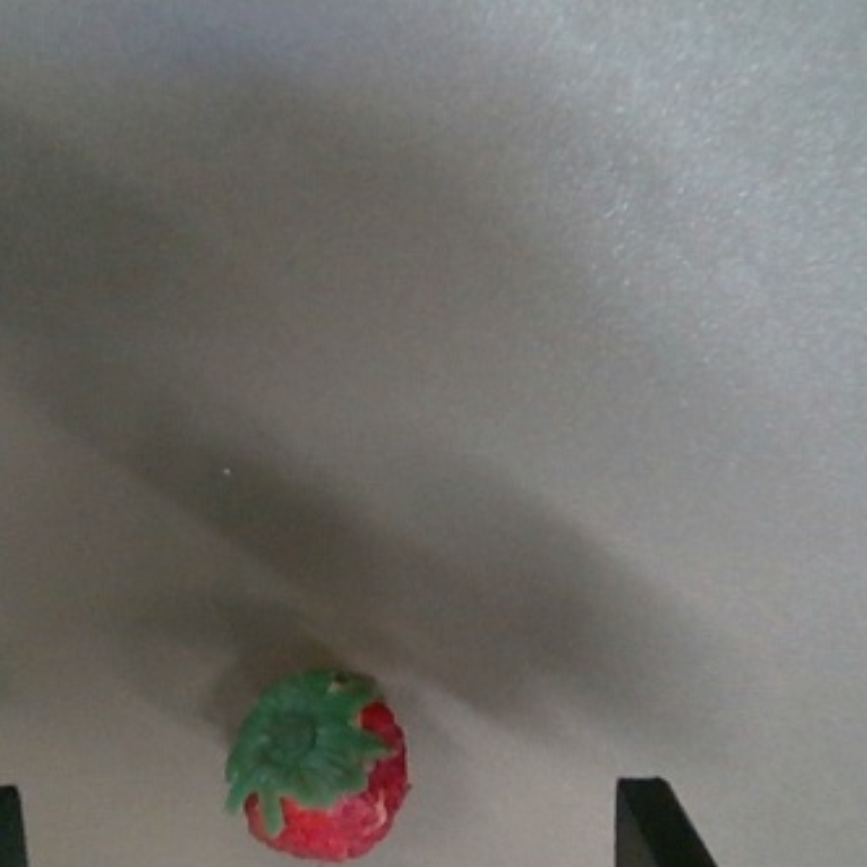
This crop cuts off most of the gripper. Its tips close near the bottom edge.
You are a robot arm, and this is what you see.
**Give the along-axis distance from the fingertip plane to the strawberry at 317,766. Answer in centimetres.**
0.7 cm.

